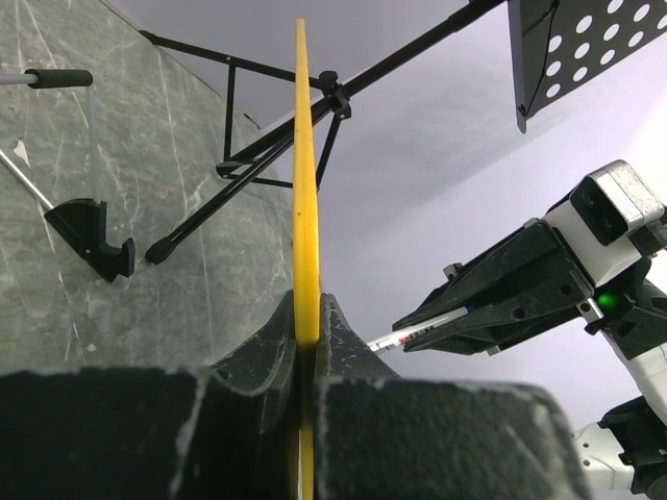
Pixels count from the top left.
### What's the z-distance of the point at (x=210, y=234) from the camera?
Roughly 525 millimetres from the viewpoint.

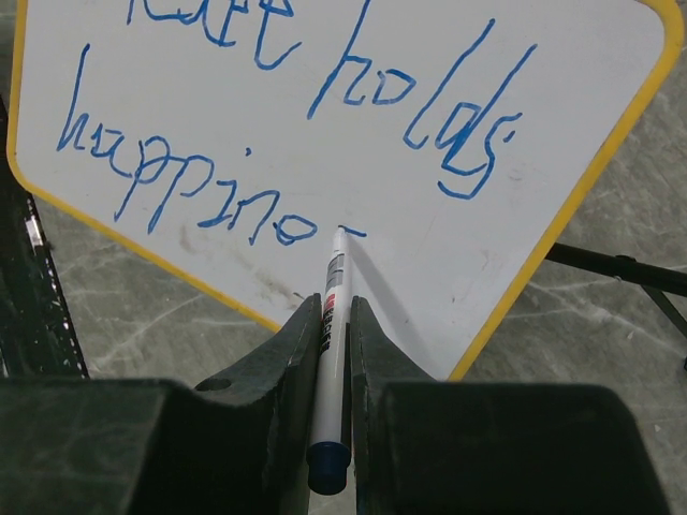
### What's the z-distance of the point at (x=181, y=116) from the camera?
Roughly 216 millimetres from the viewpoint.

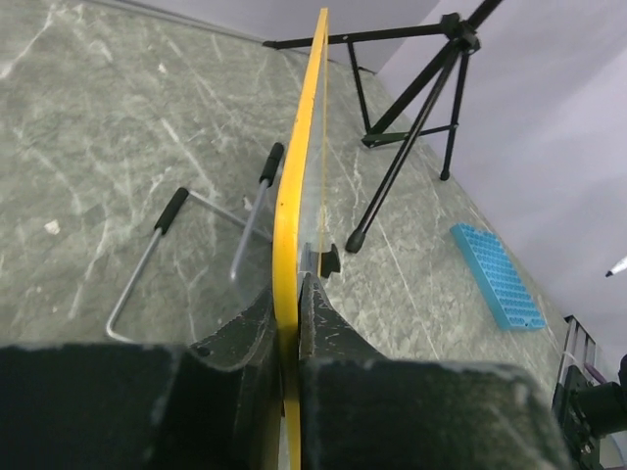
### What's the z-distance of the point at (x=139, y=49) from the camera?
Roughly 431 millimetres from the viewpoint.

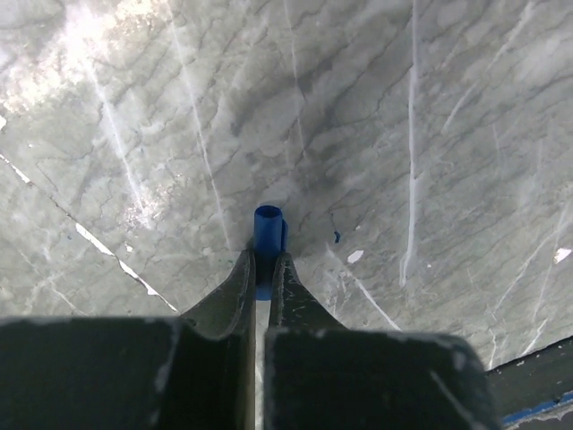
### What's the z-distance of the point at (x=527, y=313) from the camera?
Roughly 193 millimetres from the viewpoint.

